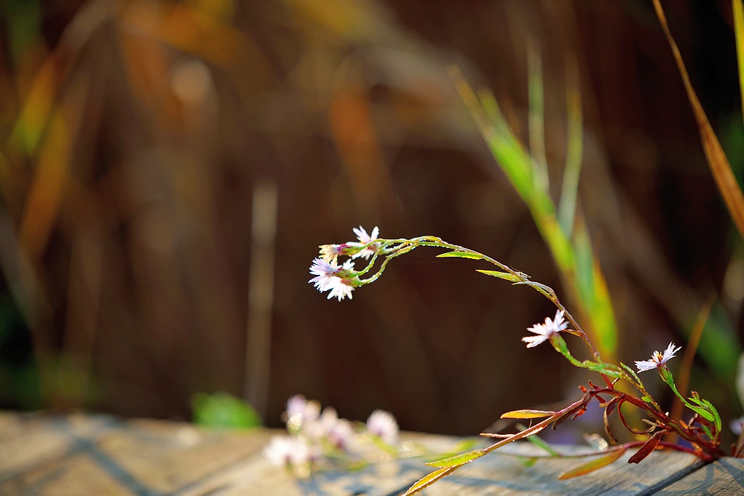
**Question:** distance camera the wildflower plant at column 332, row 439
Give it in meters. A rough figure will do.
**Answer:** 0.47

